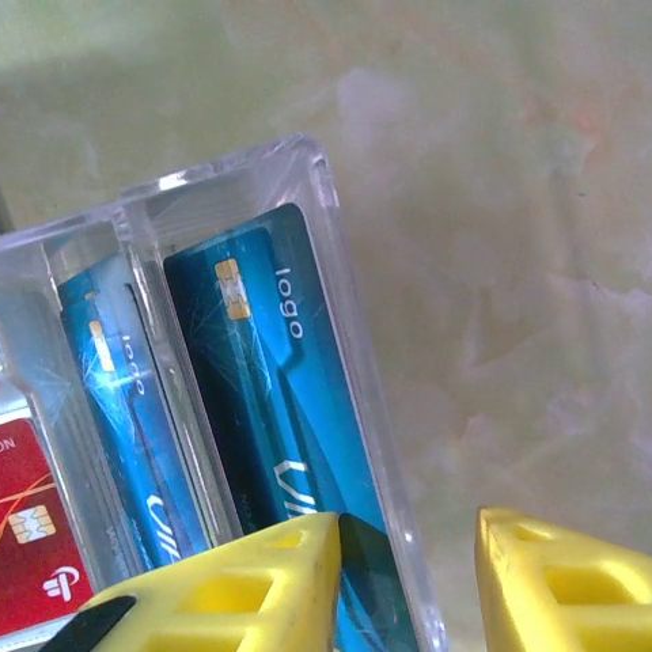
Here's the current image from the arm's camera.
### For the blue credit card @ (247, 292) to end up at the red credit card @ (23, 580), does it shift right or left? Return JSON.
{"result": "left"}

### Depth relative to the camera, the red credit card @ (23, 580) vs the blue credit card @ (247, 292): closer or farther? Return JSON.
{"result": "farther"}

### In which vertical direction within the image would the gripper move away from the blue credit card @ (247, 292)? Return JSON.
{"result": "down"}

### If the robot picked up the blue credit card @ (247, 292) and carried it over to the red credit card @ (23, 580), would it move up or down in the image? Return JSON.
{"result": "down"}

